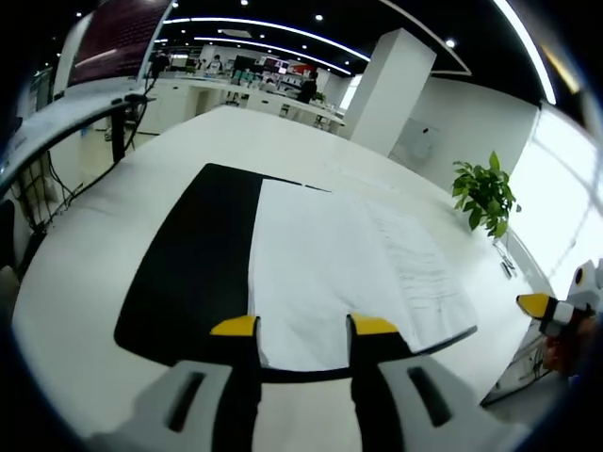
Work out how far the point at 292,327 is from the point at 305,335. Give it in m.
0.014 m

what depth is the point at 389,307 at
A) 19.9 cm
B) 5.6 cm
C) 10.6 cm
A) 19.9 cm

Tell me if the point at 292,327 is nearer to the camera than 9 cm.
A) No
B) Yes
A) No

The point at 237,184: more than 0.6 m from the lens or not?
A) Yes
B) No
B) No

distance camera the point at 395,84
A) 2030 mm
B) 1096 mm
A) 2030 mm

